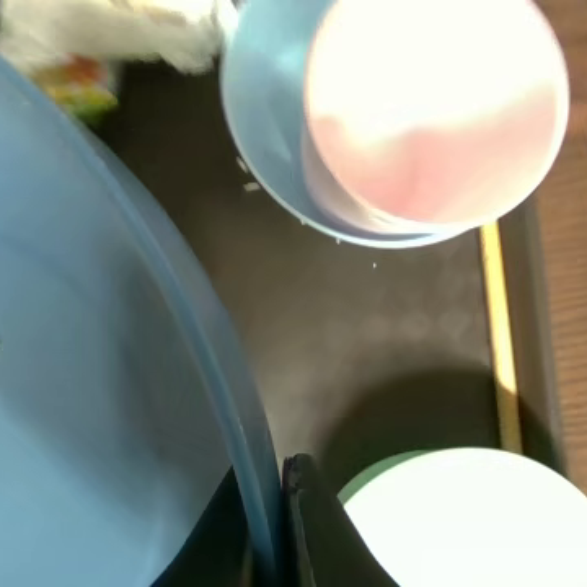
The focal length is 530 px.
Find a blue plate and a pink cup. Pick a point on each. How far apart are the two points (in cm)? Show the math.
Blue plate: at (85, 437), depth ≈ 11.9 cm
Pink cup: at (436, 83), depth ≈ 15.0 cm
Offset across the image ≈ 12.8 cm
Depth offset = 15.0 - 11.9 = 3.1 cm
Total distance = √(offset across the image² + depth offset²) = √(12.8² + 3.1²) = 13.2 cm
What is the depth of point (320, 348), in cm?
23.0
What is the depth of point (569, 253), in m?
0.24
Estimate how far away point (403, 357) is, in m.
0.23
